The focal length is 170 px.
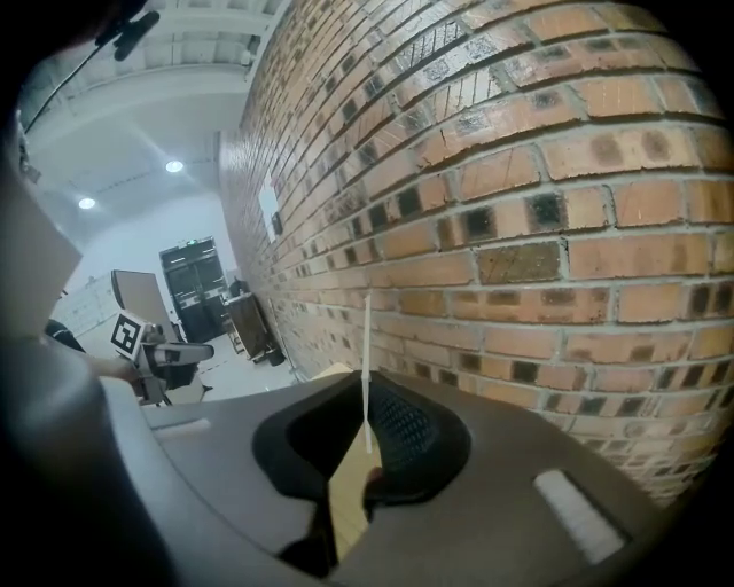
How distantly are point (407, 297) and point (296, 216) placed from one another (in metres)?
0.501

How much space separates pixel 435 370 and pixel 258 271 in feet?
5.891

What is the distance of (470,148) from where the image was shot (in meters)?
0.173

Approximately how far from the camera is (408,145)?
229 millimetres

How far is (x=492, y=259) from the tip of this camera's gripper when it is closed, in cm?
22.7

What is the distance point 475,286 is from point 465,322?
2.76 inches

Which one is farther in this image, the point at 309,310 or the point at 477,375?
the point at 309,310

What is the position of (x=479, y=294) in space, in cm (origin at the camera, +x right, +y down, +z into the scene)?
(17.2, 1.1, 23.8)

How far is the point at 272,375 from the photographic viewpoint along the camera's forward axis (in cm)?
205.7

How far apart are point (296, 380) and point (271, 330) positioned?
95.0cm

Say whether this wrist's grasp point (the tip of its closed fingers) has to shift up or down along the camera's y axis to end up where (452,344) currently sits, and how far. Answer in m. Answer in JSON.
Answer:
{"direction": "down", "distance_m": 0.057}

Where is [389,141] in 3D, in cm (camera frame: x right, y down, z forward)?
(3.8, -25.4, 24.8)

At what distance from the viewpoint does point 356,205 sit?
14.10 inches

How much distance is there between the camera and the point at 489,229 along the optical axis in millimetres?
200

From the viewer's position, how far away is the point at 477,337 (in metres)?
0.259

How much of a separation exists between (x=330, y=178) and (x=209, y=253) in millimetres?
6164

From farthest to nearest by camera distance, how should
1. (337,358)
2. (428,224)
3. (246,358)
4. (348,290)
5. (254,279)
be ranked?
(246,358)
(254,279)
(337,358)
(348,290)
(428,224)

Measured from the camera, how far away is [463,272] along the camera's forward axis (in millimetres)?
246

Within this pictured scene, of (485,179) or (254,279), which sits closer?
(485,179)

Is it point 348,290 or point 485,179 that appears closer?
point 485,179

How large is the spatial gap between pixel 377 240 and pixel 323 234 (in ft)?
0.694

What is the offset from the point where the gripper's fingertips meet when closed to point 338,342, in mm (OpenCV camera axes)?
(-110, 170, 570)

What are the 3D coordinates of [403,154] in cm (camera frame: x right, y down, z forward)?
(5.9, -22.0, 24.2)

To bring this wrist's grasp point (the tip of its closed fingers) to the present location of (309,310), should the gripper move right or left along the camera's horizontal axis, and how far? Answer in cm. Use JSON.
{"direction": "left", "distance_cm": 27.5}

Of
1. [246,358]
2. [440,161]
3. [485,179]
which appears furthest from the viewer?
[246,358]

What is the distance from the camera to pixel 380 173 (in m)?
0.288

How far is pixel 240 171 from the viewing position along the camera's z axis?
1.130 meters
